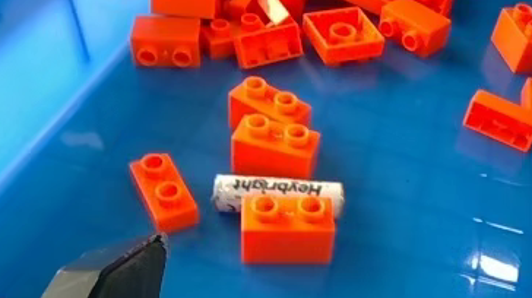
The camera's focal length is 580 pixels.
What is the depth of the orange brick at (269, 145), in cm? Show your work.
Actual size ≈ 3.2 cm
Edge pixels: (231, 142), (317, 149)
Size in the image = √((317 − 231)² + (149 − 142)²) = 86 px
Distance from the camera = focal length × actual size ÷ size in the image = 580 × 3.2 ÷ 86 = 21.6 cm
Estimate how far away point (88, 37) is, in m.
0.24
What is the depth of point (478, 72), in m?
0.28
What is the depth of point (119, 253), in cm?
8.5
